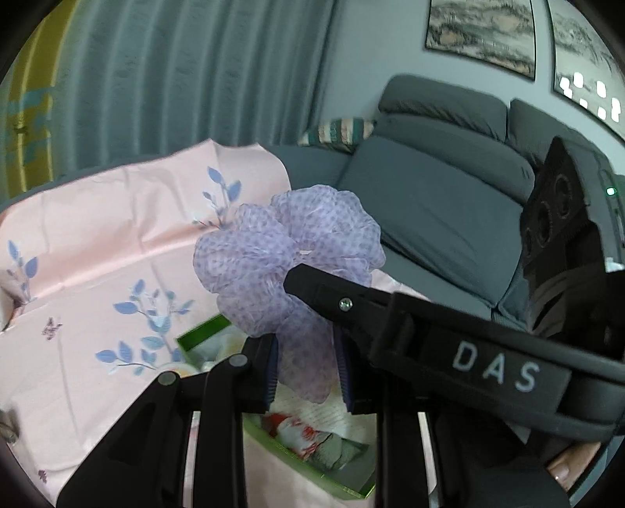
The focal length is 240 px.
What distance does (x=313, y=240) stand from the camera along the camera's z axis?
118 millimetres

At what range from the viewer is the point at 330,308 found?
0.270 ft

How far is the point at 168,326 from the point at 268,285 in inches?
12.70

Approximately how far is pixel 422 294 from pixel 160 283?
0.597 metres

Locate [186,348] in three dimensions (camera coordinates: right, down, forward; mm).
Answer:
(-159, 117, 257)

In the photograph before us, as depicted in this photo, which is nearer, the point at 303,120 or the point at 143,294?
the point at 143,294

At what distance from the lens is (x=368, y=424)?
22.1 centimetres

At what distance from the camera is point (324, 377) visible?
0.371 feet

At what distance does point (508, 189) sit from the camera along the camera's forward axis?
59.2 centimetres

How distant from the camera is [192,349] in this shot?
0.267 metres

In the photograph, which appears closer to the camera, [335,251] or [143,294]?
[335,251]

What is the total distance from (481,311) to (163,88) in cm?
134.6

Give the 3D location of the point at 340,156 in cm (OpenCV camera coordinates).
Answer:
(12.1, -43.7, 98.7)

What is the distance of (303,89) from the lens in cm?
111.3

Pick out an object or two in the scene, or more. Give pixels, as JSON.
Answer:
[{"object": "lilac mesh scrunchie", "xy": [289, 254]}]

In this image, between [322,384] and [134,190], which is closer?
[322,384]

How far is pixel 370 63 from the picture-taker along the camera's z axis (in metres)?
0.961

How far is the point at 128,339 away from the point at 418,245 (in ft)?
2.412
